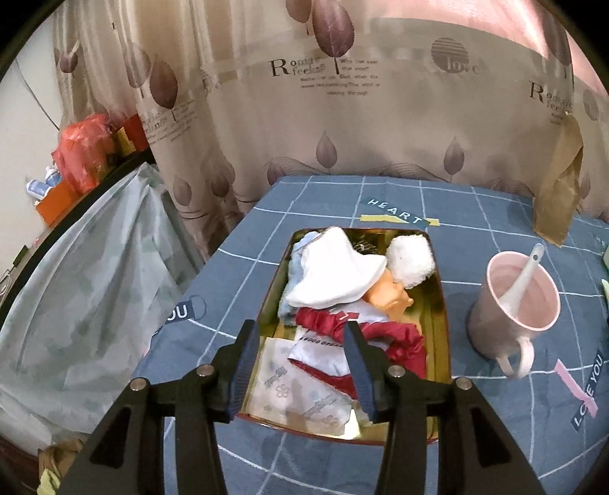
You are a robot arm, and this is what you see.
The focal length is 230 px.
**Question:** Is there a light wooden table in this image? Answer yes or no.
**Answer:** no

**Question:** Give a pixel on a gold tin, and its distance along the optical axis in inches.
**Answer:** (440, 305), 7 inches

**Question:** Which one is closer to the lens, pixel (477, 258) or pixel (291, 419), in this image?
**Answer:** pixel (291, 419)

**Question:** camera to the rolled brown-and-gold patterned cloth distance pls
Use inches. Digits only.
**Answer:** can't see any rolled brown-and-gold patterned cloth

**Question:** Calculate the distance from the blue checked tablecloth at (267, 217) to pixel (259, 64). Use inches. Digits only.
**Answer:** 13

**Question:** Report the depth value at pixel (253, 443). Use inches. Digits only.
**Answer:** 7

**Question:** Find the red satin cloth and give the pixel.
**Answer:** (396, 339)

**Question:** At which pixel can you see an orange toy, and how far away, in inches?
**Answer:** (388, 297), 8 inches

